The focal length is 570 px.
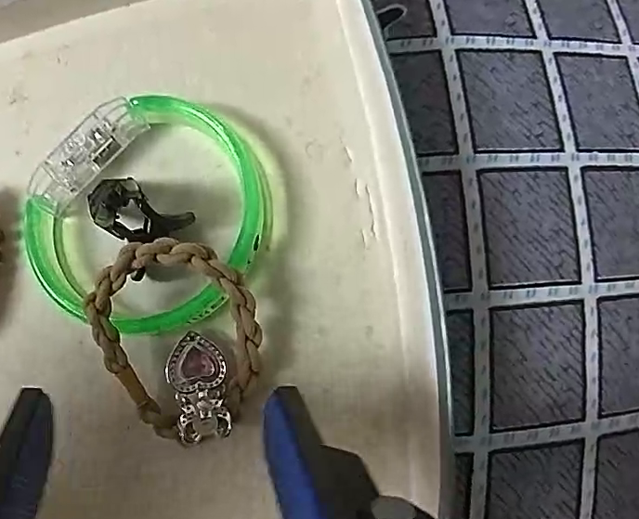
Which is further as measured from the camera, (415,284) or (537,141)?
(537,141)

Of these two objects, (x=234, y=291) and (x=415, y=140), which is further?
(x=415, y=140)

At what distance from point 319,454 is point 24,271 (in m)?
0.13

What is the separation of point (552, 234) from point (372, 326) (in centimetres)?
6.7

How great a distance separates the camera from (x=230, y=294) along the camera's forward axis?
0.514 feet

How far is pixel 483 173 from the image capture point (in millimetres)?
180

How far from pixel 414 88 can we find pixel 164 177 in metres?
0.09

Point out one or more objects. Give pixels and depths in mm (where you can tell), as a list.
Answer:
- green bangle (254, 184)
- heart charm (193, 369): 166 mm
- braided tie (100, 313)
- cream tray (370, 63): 168 mm

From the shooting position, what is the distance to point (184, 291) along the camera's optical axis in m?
0.17

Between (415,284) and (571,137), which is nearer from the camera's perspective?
(415,284)

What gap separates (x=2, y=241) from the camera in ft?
0.58

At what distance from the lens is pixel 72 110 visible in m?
0.19

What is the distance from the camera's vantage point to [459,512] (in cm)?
16.2

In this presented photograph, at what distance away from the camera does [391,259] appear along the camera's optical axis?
17.5 cm

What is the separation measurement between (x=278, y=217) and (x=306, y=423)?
83mm

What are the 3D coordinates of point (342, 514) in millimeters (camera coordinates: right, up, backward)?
(5, -39, -82)

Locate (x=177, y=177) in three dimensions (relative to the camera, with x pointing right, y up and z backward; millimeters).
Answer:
(-46, 27, -181)

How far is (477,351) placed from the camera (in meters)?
0.17
